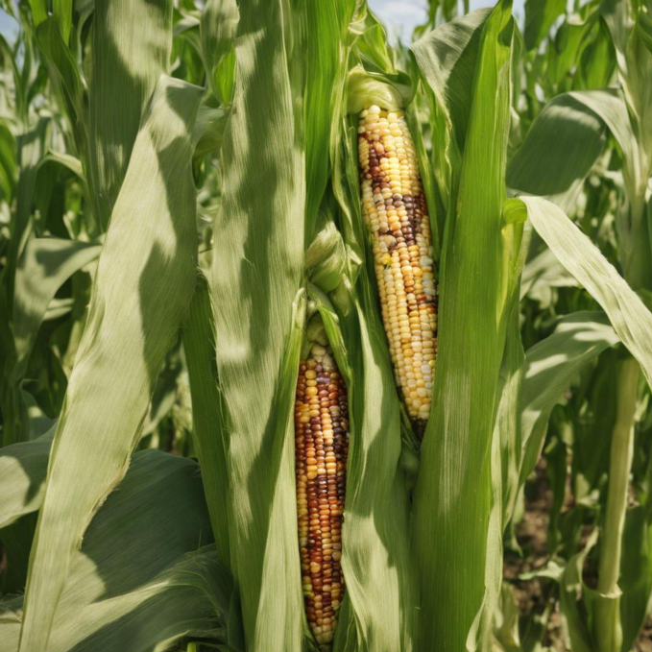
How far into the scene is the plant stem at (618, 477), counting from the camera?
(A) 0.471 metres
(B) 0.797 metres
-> B
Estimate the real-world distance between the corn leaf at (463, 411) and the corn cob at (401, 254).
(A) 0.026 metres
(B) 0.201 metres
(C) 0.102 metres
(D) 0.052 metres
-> C
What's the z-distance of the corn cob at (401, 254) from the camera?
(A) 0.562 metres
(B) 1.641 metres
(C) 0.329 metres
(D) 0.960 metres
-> A
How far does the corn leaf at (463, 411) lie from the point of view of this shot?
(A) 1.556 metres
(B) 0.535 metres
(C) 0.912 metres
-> B
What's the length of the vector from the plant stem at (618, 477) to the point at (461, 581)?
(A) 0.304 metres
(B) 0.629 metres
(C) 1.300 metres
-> A
